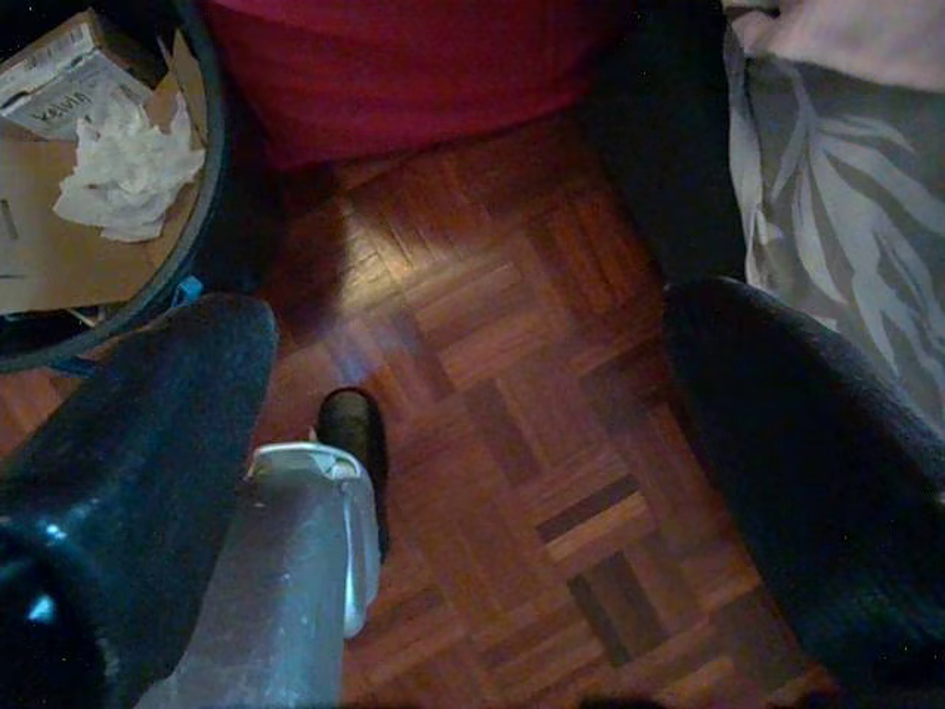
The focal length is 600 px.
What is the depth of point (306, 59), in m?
0.423
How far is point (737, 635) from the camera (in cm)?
67.7
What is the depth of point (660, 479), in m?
0.658
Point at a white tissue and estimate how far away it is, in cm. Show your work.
Position in the image: (133, 169)
Edge pixels: (113, 240), (147, 117)
Span in the image = √((147 - 113)² + (240 - 117)²) = 128 px
Real span ≈ 10.2 cm
Distance = focal length · real span / span in the image = 600 · 10.2 / 128 = 47.8 cm
